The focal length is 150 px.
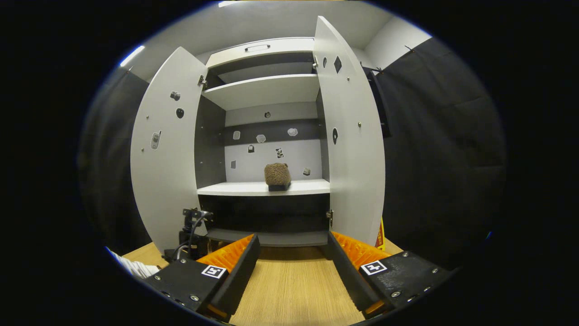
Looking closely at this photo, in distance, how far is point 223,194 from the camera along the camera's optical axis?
1.401 feet

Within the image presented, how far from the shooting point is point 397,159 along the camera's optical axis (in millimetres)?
749

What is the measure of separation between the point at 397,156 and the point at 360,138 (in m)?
0.816

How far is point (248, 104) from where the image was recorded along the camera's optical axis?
0.646 m

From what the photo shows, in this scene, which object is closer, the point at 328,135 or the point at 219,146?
the point at 328,135

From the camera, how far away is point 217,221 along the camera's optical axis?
53.7cm

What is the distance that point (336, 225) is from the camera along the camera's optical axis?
1.085 feet

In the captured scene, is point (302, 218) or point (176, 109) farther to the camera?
point (302, 218)

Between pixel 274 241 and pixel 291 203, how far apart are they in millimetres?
265

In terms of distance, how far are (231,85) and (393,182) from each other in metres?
1.076

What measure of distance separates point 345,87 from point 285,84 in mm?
355

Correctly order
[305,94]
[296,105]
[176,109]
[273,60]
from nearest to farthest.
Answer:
[176,109] → [273,60] → [305,94] → [296,105]

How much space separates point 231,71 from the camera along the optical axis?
0.499 metres

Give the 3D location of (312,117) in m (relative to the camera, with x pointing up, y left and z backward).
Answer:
(0.288, -0.114, -0.695)

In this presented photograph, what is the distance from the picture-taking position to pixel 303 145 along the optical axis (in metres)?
0.706

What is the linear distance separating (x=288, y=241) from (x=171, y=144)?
0.510 metres

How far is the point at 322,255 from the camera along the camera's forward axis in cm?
46.8

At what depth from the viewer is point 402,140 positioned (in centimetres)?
70.4

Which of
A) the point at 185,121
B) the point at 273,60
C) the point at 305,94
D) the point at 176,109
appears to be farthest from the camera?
the point at 305,94

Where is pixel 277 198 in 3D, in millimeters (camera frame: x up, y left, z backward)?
(-176, 63, -675)

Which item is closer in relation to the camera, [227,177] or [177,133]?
[177,133]

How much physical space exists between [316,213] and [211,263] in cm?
64.2

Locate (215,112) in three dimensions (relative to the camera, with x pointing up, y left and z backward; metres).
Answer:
(0.295, 0.358, -0.576)
